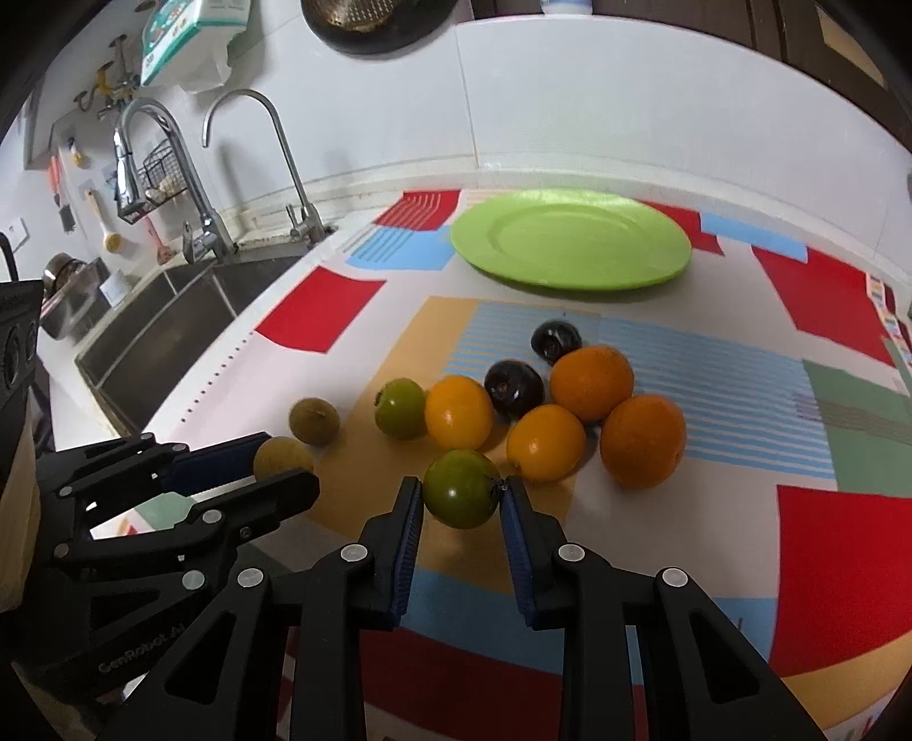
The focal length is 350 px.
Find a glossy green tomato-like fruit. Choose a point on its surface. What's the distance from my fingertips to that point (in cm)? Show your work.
Where the fingertips would meet: at (464, 488), depth ≈ 12.9 cm
Glossy green tomato-like fruit: at (460, 482), depth ≈ 10.8 cm
Forward = object depth - fingertip depth = 10.8 - 12.9 = -2.1 cm
Right of the fingertips ≈ -0.1 cm
Down from the fingertips ≈ -0.8 cm
Straight-line distance = √(forward² + right² + down²) = √((-2.1)² + (-0.1)² + (-0.8)²) = 2.2 cm
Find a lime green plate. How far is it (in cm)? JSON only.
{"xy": [584, 240], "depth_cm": 28.3}
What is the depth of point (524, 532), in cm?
8.3
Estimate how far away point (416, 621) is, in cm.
11.7
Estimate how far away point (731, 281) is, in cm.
23.0
